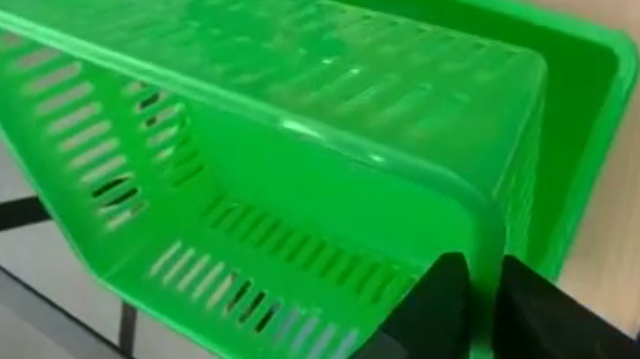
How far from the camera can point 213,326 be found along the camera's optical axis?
0.684ft

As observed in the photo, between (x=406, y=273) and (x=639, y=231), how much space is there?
0.084 meters

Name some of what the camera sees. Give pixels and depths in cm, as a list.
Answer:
- tilted green basket [252, 163]: 22.3 cm

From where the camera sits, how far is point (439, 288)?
0.088 m

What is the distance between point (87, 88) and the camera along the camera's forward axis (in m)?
0.197

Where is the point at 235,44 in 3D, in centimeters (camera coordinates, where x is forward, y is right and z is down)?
(13.6, -1.8, -3.0)

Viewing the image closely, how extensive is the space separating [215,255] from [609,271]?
0.473 feet

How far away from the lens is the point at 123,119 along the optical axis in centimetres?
20.9

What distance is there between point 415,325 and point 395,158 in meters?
0.028

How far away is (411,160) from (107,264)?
0.161 m

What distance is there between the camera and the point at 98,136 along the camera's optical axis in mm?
206

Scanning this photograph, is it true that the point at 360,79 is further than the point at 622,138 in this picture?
No

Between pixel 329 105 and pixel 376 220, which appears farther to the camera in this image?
pixel 376 220

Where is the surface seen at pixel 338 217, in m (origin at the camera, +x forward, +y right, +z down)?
(0.216, 0.007, 0.014)

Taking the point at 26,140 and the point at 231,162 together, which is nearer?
the point at 26,140

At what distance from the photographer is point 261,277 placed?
22.0cm

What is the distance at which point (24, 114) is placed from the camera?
0.186 meters

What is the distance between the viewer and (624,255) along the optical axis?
197 millimetres
